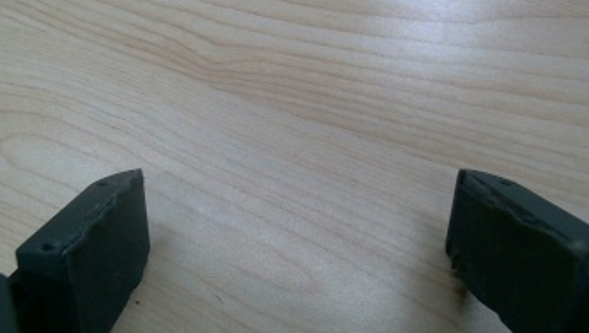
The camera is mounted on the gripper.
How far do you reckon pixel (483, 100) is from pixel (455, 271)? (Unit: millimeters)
60

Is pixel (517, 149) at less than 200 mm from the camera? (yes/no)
yes

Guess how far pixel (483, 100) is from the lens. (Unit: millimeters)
130

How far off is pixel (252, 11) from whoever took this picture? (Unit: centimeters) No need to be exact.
15

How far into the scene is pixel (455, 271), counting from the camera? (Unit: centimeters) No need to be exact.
10

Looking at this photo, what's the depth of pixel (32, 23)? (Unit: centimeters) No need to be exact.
14

